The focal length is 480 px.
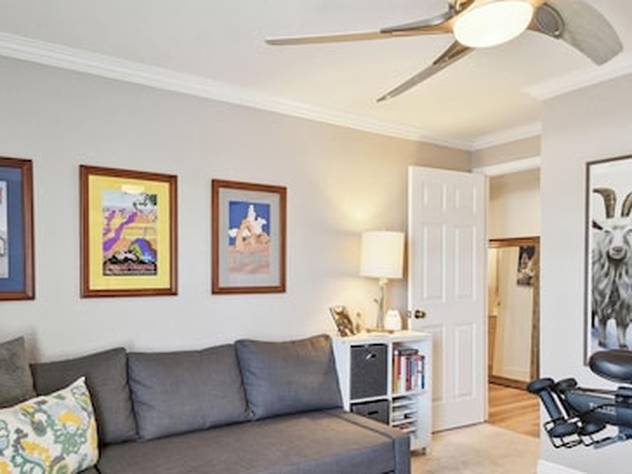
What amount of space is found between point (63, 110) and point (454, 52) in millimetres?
1921

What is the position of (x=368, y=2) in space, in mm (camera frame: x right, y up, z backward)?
(201, 1007, -2265)

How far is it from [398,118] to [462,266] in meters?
1.34

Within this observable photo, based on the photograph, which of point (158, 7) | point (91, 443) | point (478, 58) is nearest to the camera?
point (91, 443)

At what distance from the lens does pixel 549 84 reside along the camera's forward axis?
11.1 feet

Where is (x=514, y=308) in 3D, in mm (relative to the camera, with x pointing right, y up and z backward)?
(2304, -893, -6102)

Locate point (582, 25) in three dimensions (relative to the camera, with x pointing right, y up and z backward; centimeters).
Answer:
(97, 78, -209)

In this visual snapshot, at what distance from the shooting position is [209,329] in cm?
291

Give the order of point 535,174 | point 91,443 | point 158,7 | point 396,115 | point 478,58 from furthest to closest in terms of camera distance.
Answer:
point 535,174 > point 396,115 > point 478,58 > point 158,7 > point 91,443

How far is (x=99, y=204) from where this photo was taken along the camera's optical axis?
8.26ft

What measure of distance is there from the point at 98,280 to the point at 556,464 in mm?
3005

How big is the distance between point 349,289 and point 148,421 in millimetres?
1876

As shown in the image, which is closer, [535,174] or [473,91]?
[473,91]

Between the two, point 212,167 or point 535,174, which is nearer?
point 212,167

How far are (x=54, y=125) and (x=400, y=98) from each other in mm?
2218

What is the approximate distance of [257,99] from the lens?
3.22 metres

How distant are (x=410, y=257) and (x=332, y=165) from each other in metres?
0.97

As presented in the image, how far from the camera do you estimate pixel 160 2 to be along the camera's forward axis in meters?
2.12

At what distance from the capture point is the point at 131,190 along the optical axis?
8.65ft

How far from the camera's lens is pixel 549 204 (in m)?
3.40

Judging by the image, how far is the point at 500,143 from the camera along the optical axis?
4.50 metres

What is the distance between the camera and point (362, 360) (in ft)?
10.4

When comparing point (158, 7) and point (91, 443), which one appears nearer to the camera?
point (91, 443)
